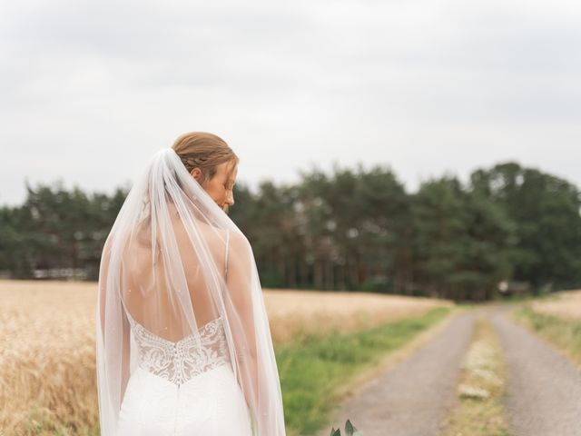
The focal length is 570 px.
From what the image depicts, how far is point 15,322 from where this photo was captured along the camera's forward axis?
238 inches

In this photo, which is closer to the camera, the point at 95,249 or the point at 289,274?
the point at 95,249

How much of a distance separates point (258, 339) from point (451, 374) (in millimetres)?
8684

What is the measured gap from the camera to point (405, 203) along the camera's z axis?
213ft

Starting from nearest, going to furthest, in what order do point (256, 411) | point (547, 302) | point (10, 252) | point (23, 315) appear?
point (256, 411) → point (23, 315) → point (547, 302) → point (10, 252)

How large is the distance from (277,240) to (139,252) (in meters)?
59.1

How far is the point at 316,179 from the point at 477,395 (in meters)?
58.4

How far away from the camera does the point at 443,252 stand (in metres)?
60.8

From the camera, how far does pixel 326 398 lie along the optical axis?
8.18 m

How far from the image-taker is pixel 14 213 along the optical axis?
41.2 meters

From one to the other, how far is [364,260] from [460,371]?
52.7 metres

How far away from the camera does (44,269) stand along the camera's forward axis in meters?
46.4

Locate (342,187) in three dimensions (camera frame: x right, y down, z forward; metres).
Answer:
(5.85, -3.41, 64.25)

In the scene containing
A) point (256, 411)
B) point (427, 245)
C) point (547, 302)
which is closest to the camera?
point (256, 411)

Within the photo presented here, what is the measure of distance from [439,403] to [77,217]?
1830 inches

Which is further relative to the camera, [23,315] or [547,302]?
[547,302]

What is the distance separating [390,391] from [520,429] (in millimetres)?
3070

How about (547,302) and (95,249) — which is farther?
(95,249)

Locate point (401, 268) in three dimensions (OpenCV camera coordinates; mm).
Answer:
(12808, 5803, 66000)

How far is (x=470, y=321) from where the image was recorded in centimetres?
3014

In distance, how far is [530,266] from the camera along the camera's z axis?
7106 cm

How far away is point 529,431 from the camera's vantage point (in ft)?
20.9

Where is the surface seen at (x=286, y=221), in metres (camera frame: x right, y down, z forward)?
(-0.46, 0.35, 64.00)
